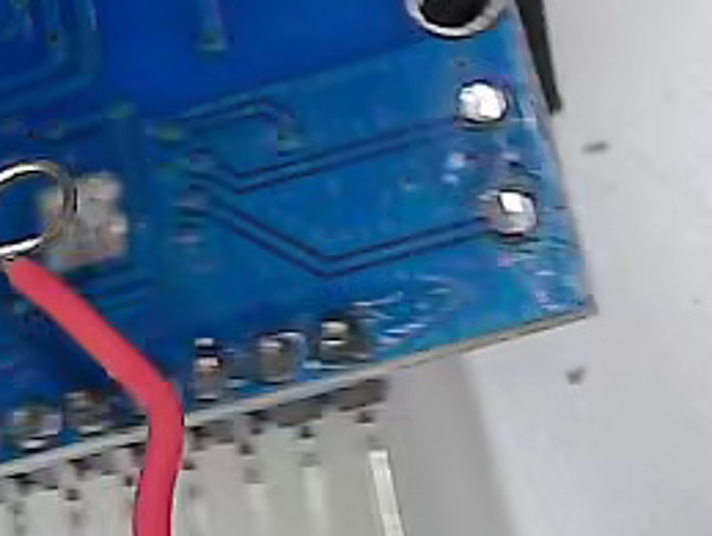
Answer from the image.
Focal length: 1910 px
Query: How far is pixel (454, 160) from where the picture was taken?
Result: 6.3 inches
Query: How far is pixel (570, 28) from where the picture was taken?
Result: 9.9 inches
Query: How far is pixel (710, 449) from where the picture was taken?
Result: 8.8 inches
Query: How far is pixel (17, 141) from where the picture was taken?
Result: 6.7 inches
